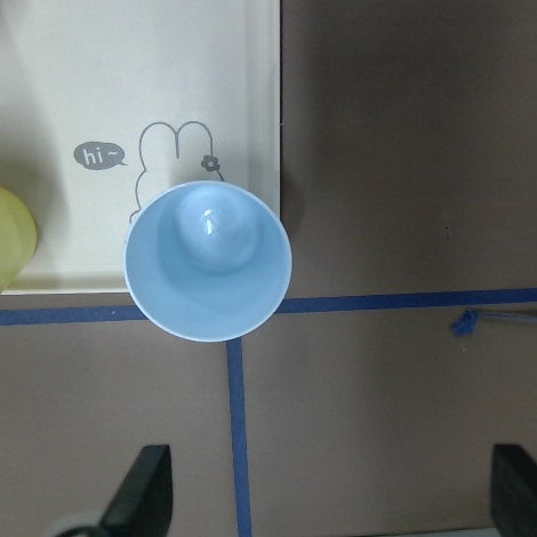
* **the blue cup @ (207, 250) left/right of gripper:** left
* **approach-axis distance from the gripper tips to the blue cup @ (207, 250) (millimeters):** 171
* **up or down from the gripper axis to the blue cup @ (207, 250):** up
